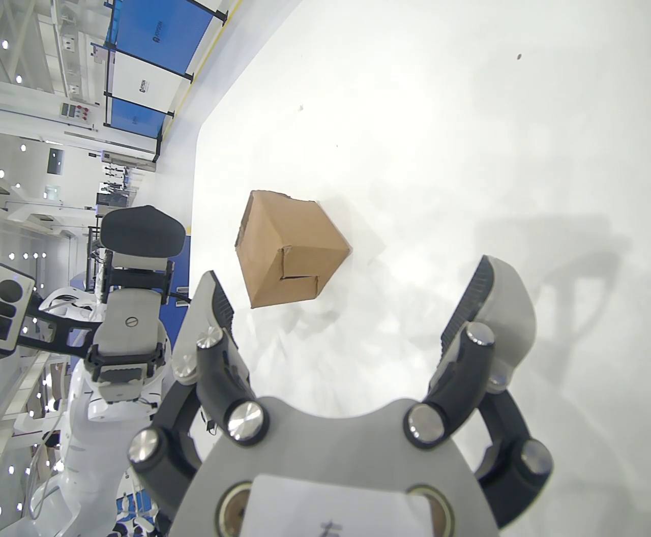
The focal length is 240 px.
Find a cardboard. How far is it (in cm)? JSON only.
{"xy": [290, 248], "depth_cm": 19.9}
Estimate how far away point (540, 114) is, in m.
0.148
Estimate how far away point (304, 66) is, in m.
0.331
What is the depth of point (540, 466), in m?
0.056
